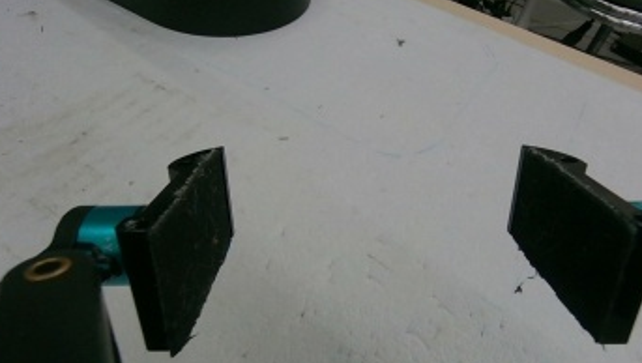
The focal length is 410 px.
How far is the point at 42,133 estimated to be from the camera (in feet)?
0.74

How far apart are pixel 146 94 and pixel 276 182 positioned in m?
0.11

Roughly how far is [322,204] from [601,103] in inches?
9.20

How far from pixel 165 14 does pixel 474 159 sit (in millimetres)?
239

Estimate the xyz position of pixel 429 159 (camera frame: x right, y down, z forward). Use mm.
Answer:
(64, -13, 237)

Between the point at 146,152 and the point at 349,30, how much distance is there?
0.624ft

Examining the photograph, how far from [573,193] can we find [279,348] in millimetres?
120

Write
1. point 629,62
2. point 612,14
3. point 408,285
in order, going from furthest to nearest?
point 629,62 > point 612,14 > point 408,285

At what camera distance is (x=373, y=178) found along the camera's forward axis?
22.4 cm

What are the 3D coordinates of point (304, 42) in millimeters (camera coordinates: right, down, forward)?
(-12, -106, 313)

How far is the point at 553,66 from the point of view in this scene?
0.32m

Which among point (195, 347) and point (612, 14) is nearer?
point (195, 347)

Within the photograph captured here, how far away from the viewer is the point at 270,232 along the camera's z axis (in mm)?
195

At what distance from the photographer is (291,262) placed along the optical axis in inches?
7.27

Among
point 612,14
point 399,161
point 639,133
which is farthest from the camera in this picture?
point 612,14

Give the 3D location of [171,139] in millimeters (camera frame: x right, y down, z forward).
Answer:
(-83, -23, 231)

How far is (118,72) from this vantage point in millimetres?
269

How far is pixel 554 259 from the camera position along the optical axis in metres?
0.09

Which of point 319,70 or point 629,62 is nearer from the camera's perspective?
point 319,70

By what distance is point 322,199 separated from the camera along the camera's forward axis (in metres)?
0.21

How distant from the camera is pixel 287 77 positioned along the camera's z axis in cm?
28.0

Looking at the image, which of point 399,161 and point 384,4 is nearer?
point 399,161

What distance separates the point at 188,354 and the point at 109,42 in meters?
0.23
